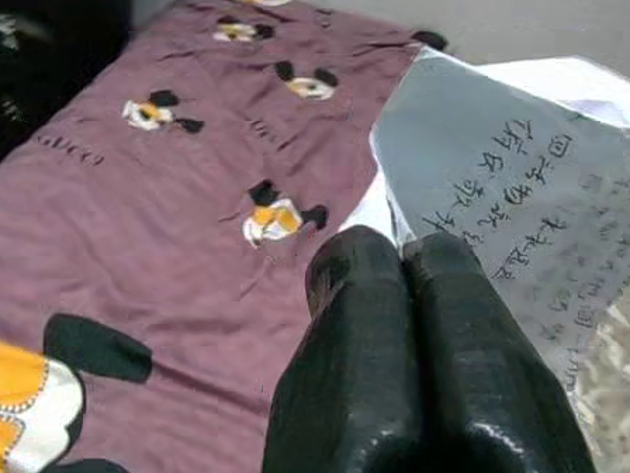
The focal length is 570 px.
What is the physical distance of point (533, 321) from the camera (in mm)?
140

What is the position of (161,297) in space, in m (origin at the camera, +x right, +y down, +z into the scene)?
(-0.149, 0.060, 0.570)

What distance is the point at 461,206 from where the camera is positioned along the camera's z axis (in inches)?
4.72

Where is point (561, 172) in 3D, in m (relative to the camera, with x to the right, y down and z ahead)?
(0.052, -0.013, 0.118)

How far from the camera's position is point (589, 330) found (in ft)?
0.47

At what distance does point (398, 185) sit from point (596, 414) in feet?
1.86

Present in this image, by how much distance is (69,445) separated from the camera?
1.415ft

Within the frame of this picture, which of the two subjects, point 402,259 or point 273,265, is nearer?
point 402,259

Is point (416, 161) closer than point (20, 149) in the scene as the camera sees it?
Yes

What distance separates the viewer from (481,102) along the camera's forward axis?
109mm

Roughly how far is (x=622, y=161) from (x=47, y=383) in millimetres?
468

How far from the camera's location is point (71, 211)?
656 millimetres

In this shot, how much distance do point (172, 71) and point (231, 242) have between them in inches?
17.87

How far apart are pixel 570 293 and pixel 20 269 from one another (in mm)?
555

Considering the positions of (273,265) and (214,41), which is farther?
(214,41)

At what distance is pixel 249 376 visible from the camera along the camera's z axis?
509mm

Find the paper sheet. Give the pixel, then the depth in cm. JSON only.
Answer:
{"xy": [542, 199], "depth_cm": 12.1}

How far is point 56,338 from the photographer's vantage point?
0.51m
